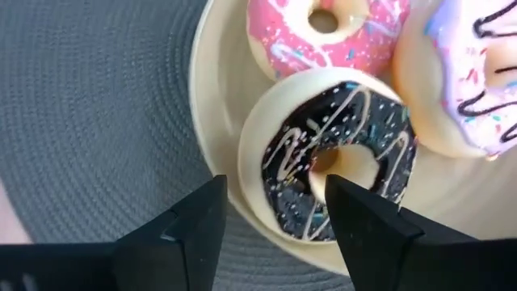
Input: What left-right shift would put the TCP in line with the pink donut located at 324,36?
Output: 2.2 centimetres to the right
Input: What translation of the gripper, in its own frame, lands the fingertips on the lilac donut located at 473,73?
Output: 7.6 centimetres to the right, 4.6 centimetres up and 1.1 centimetres forward
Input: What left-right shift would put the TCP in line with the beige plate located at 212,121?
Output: 3.3 centimetres to the left
